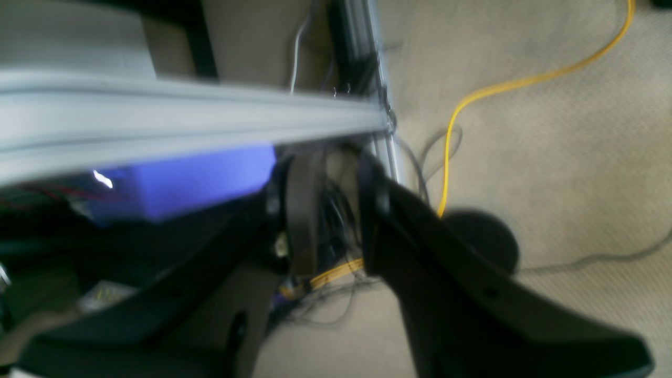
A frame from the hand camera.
The camera's distance to the surface at (604, 201) comes out to 38.0 cm.
Of the surface at (618, 16) and the surface at (467, 269), the one in front from the camera's view is the surface at (467, 269).
The depth of the surface at (440, 110) is 45.1 cm.
The surface at (657, 60) lies at roughly 33.4 cm from the camera.
